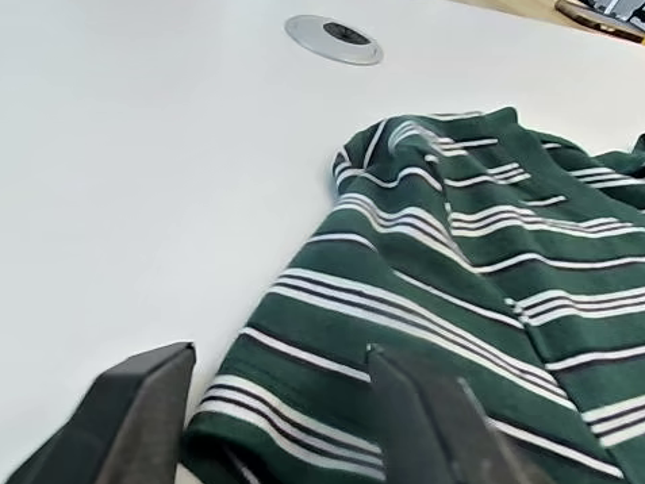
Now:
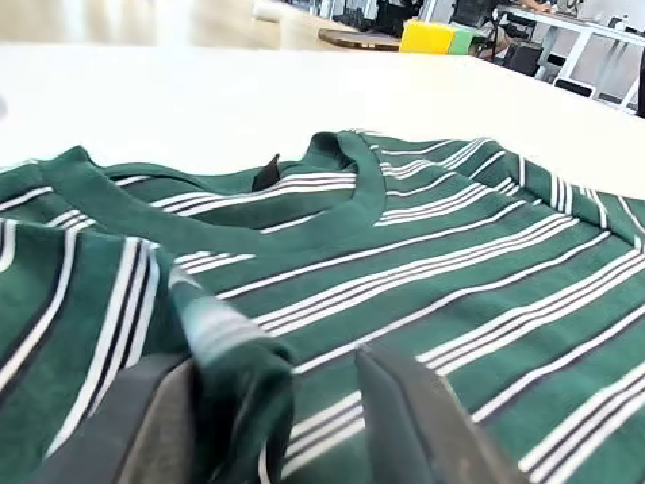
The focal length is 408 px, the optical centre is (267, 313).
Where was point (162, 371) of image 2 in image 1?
on the gripper
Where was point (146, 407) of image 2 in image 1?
on the gripper
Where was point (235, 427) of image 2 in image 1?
moved
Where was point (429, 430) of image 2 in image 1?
on the gripper
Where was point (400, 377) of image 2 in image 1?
on the gripper
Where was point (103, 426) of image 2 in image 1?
on the gripper
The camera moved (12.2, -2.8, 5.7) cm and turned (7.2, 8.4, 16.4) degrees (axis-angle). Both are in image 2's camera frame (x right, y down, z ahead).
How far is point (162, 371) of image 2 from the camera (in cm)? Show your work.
Same point in image 1: it moves with the camera, so can't triangulate
Depth by eye ≈ 7.1 cm
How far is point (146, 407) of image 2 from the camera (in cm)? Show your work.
Same point in image 1: it moves with the camera, so can't triangulate
Depth by eye ≈ 6.3 cm
